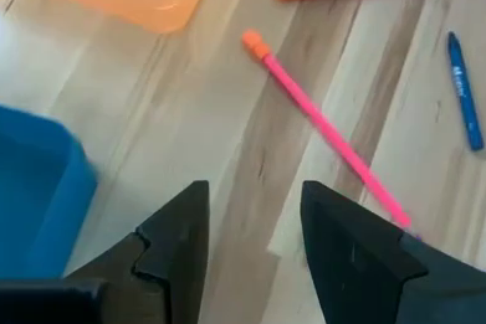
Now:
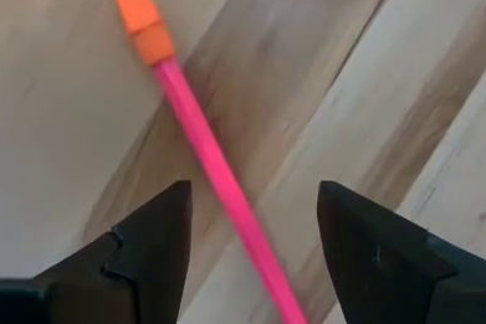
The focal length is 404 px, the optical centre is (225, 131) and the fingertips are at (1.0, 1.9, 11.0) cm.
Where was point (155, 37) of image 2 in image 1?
[262, 46]
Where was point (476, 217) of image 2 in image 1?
[435, 103]
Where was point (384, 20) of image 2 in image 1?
[358, 26]
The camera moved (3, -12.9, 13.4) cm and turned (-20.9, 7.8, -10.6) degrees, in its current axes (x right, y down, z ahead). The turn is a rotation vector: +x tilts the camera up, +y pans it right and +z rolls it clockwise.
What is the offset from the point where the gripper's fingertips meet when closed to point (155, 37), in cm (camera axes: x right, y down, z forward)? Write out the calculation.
Match in image 1: (262, 46)
Lens distortion: small
Without the rotation = (262, 46) rotated by (20.9, -7.8, 10.6) degrees = (241, -122)
Parallax in y = -122 − 37 = -159 px
Pixels from centre = -122 − 131 = -253 px
Depth = (focal length × move down − pixels from centre × move ahead) ÷ parallax = (404 × (-12.9) − (-253) × 13.4) ÷ (-159) = (-5211.6 − (-3390.2)) ÷ (-159) = -1821.4 ÷ (-159) = 11.5 cm
Right of the camera = (x − centre x) × depth ÷ focal length = (155 − 225) × 11.5 ÷ 404 = -2.0 cm
Down from the camera = (y − centre y) × depth ÷ focal length = (37 − 131) × 11.5 ÷ 404 = -2.7 cm
Offset = (right, down, depth) − fingertips = (-2.0, -2.7, 11.5) − (1.0, 1.9, 11.0) = (-3.0, -4.6, 0.5) cm
Between the fingers? no
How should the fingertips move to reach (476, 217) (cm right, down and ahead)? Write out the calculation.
Match in image 1: (435, 103)
Lens distortion: small
Without the rotation = (435, 103) rotated by (20.9, -7.8, 10.6) degrees = (398, -12)
Parallax in y = -12 − 217 = -229 px
Pixels from centre = -12 − 131 = -143 px
Depth = (focal length × move down − pixels from centre × move ahead) ÷ parallax = (404 × (-12.9) − (-143) × 13.4) ÷ (-229) = (-5211.6 − (-1916.2)) ÷ (-229) = -3295.4 ÷ (-229) = 14.4 cm
Right of the camera ≈ 9.1 cm
Down from the camera ≈ 3.1 cm
Offset = (right, down, depth) − fingertips = (9.1, 3.1, 14.4) − (1.0, 1.9, 11.0) = (8.1, 1.2, 3.4) cm
Between the fingers? no
